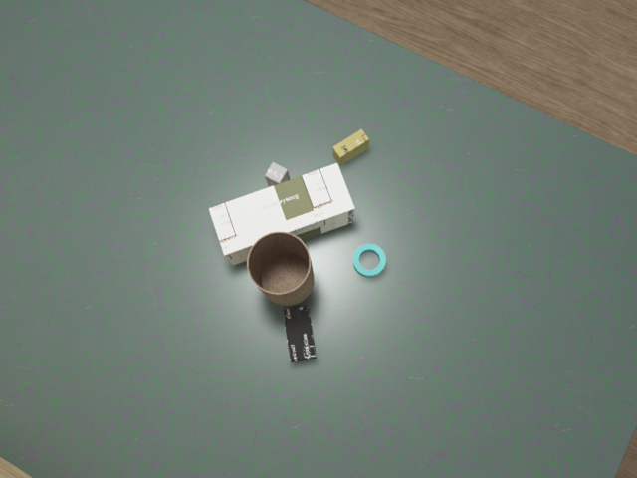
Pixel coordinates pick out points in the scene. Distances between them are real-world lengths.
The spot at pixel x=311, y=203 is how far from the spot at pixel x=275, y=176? 74 millimeters
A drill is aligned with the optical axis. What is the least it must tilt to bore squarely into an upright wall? 76 degrees
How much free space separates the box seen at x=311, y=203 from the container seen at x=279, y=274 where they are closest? 7 millimeters
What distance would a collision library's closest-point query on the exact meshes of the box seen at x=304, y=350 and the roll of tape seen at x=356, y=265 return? 91 millimeters
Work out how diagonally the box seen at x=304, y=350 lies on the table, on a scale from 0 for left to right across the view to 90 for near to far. 81 degrees
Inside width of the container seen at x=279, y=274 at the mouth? 82 millimeters
